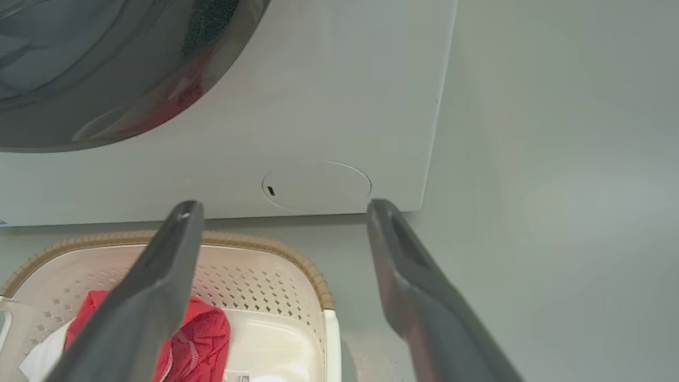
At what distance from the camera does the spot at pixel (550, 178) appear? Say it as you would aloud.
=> fifty-one centimetres
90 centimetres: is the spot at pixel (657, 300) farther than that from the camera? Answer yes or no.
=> no
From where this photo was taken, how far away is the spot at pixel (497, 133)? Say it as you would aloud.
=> fifty-six centimetres
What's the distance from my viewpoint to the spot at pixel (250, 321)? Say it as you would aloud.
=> forty-three centimetres
